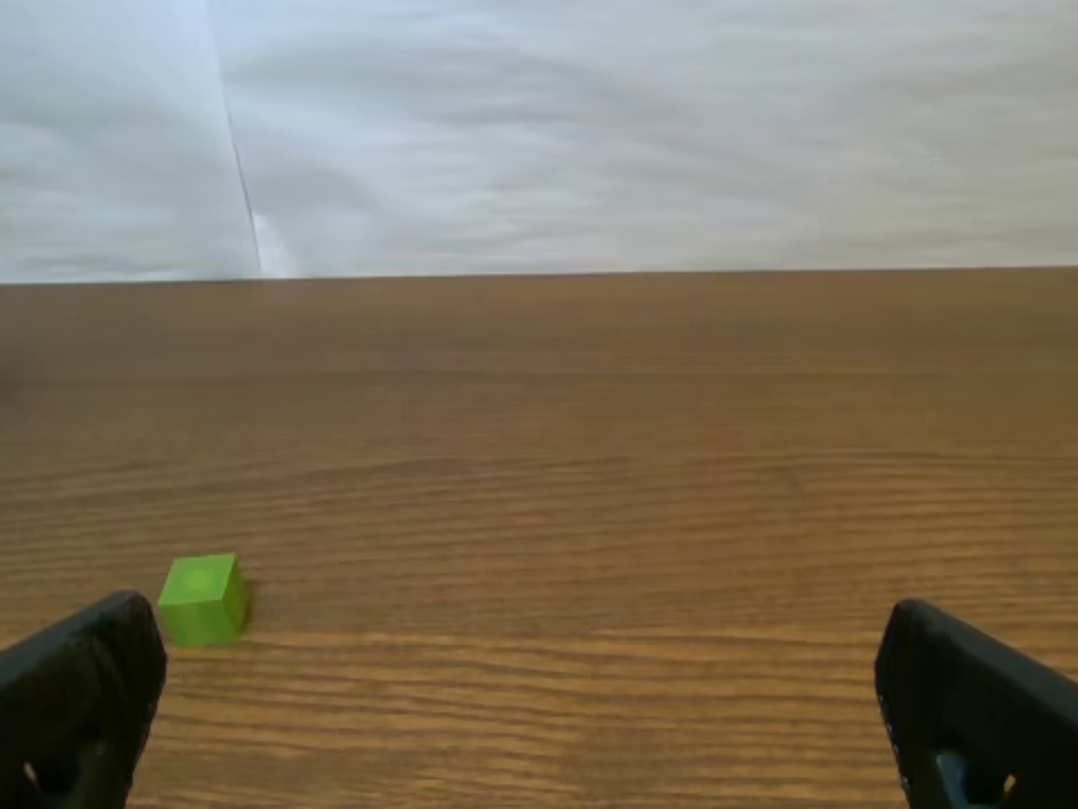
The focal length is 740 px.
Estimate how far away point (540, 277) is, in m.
0.63
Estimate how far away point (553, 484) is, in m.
0.40
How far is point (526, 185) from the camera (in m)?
0.60
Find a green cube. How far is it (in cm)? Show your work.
Pixel: (207, 594)
Edge pixels: (199, 558), (207, 643)
Size in the image = sqrt((207 - 199)^2 + (643 - 558)^2) = 85 px
Physical size ≈ 3.5 cm
Depth = focal length * physical size / size in the image = 740 * 3.5 / 85 = 30.5 cm
